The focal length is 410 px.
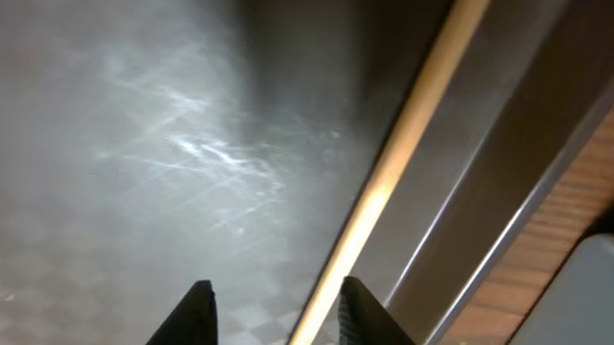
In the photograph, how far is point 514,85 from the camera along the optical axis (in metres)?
0.11

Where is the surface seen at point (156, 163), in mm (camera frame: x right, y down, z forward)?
(-44, -3, 119)

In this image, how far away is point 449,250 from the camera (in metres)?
0.14

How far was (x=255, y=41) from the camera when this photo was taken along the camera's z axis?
0.10 meters

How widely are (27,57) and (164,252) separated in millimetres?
72

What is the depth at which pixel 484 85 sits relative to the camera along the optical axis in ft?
0.36

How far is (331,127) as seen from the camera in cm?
11.5

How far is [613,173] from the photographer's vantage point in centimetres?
13.1

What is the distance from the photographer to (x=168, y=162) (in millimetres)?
119

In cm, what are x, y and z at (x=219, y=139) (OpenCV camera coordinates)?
(-2.5, -0.9, 11.6)

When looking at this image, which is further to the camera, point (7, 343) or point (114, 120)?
point (7, 343)

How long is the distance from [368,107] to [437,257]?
0.06m

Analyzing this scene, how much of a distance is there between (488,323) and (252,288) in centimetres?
9.7

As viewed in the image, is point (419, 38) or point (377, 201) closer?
point (419, 38)

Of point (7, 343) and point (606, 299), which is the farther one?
point (7, 343)

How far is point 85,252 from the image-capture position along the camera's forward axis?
136mm

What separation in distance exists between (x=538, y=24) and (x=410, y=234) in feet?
0.23

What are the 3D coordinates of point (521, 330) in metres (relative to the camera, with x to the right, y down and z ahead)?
(0.086, 0.064, 0.172)

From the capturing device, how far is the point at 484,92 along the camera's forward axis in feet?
0.37

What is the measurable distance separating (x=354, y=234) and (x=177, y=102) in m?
0.07

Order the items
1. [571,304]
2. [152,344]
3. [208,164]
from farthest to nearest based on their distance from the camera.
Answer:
[571,304], [208,164], [152,344]

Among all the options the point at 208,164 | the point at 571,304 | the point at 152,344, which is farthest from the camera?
the point at 571,304

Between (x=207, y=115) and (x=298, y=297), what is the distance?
78 millimetres
